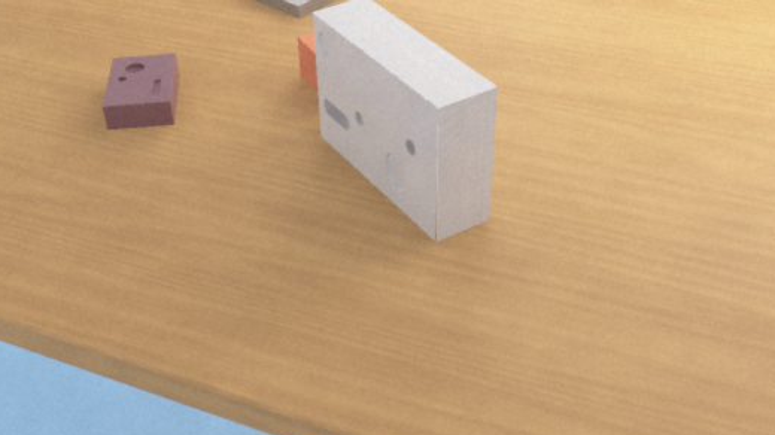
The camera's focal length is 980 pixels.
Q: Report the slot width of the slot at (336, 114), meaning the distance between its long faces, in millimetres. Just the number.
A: 15
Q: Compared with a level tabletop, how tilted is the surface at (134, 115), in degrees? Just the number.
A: 90
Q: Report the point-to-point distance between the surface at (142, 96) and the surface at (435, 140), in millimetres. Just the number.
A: 334
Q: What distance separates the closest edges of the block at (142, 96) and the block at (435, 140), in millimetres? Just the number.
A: 143
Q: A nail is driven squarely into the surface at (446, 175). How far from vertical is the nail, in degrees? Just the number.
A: 90
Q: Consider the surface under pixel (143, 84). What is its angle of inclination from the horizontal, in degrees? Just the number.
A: 0
